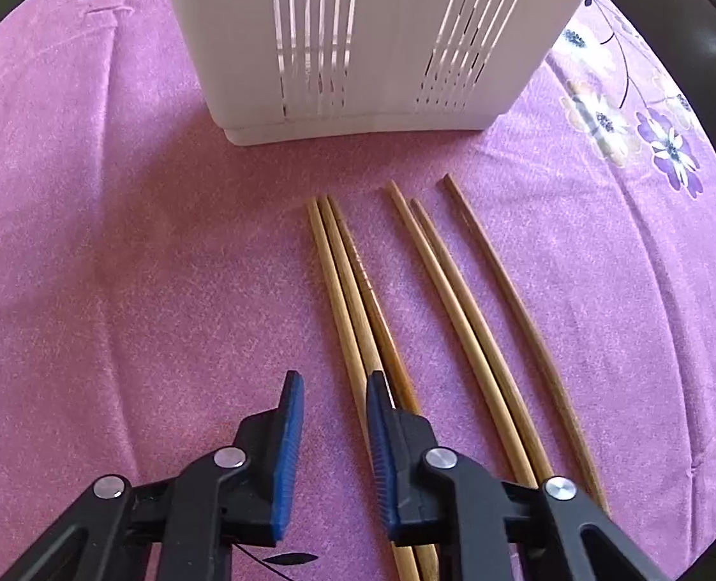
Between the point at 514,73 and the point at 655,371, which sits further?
the point at 655,371

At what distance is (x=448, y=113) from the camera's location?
0.524ft

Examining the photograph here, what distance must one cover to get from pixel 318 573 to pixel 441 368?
0.10 meters

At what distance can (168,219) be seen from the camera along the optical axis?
152 mm

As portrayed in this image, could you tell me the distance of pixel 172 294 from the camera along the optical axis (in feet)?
0.47

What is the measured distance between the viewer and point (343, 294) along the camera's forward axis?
0.496 feet

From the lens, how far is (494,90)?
144mm

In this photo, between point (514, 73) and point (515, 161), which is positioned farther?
point (515, 161)

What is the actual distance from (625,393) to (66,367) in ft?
0.84

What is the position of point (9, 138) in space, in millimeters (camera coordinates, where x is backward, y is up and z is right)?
(-153, 93, -210)

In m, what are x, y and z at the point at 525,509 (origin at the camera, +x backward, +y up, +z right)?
(-0.066, -0.044, 0.035)

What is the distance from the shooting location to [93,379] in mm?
132

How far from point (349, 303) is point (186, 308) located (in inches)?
2.53

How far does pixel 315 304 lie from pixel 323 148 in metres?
0.07

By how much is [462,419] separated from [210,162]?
153mm

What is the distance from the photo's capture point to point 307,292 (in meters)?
0.15

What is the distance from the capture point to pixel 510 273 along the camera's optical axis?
162mm

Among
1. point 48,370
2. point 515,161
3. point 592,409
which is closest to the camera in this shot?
point 48,370

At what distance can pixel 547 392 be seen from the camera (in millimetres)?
151

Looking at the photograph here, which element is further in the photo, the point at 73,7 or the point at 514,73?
the point at 73,7

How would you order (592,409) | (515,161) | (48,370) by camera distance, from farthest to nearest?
(515,161)
(592,409)
(48,370)

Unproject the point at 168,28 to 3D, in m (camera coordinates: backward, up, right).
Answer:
(-0.180, 0.161, -0.113)

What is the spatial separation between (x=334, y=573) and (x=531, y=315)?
0.13 m
